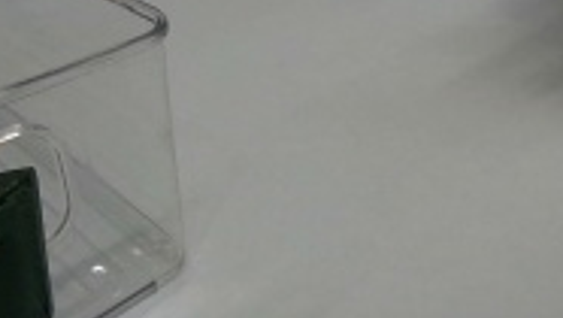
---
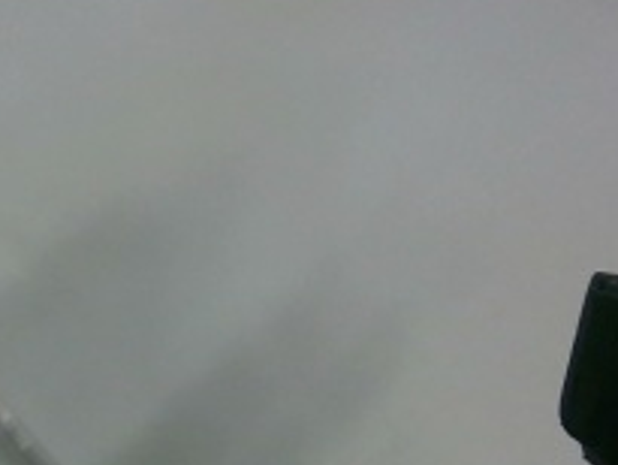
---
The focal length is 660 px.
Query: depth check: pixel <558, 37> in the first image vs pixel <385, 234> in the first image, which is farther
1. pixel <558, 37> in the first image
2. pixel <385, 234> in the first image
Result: 1.
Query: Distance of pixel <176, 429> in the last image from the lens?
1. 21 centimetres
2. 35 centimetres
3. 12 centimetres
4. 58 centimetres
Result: 1.
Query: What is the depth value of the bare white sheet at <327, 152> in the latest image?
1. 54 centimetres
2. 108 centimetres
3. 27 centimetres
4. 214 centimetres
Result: 3.
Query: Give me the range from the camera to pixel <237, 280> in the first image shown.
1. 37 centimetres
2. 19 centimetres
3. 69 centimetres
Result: 2.
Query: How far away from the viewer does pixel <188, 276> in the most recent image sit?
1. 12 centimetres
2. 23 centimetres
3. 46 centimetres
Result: 2.
